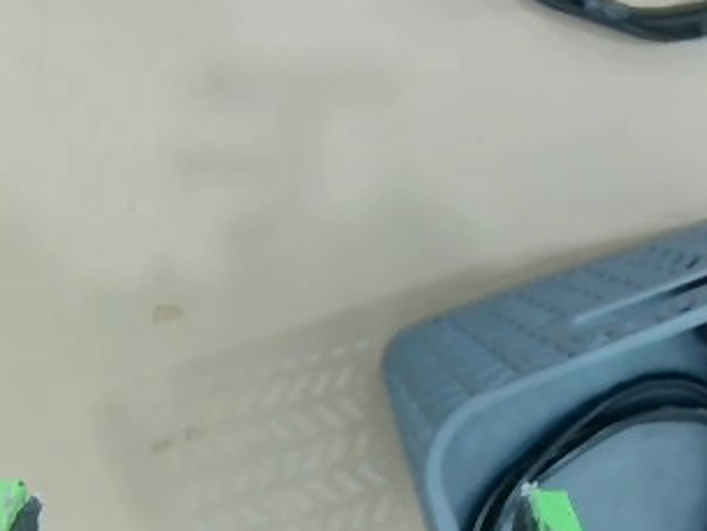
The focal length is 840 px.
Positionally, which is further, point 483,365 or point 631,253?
point 631,253

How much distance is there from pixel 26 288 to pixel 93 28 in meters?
0.11

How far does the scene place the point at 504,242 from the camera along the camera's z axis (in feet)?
1.20

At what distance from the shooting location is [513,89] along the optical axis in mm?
355

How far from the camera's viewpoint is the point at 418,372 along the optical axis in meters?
0.31

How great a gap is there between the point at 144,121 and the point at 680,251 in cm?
22.8

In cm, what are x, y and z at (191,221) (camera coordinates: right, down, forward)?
(-6.7, -1.8, 34.3)

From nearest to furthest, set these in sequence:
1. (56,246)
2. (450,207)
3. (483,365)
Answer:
(483,365) → (56,246) → (450,207)

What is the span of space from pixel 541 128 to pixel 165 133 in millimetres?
160

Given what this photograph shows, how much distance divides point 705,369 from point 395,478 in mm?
159

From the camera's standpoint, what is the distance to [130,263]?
1.122ft

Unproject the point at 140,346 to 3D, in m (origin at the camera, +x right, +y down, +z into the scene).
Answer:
(-0.090, 0.034, 0.348)

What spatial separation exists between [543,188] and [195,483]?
201 millimetres

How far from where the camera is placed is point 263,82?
33.9 centimetres

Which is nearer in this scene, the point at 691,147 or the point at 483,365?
the point at 483,365

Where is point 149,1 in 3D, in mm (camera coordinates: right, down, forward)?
(-83, -108, 326)

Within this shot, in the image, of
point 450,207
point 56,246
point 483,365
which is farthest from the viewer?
point 450,207

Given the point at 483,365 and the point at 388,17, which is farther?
the point at 388,17

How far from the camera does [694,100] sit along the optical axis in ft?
1.21

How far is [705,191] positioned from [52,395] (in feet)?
1.03

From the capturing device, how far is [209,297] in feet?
1.15

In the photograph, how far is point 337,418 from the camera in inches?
14.42

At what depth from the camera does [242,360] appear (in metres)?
0.36
